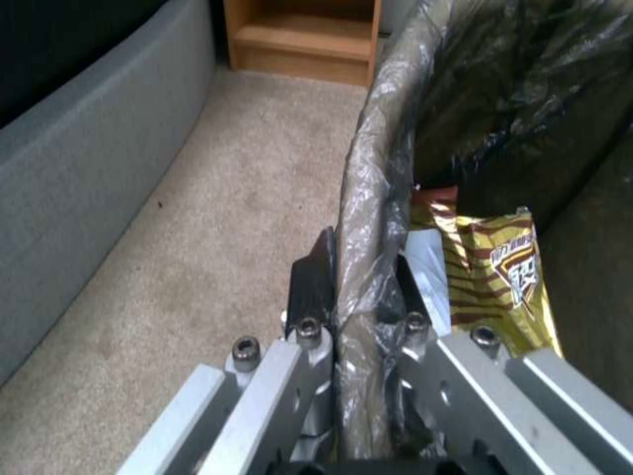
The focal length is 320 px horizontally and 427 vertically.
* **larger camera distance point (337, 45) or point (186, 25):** point (337, 45)
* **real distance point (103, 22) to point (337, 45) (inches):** 22.6
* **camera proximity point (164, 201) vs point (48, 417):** point (48, 417)
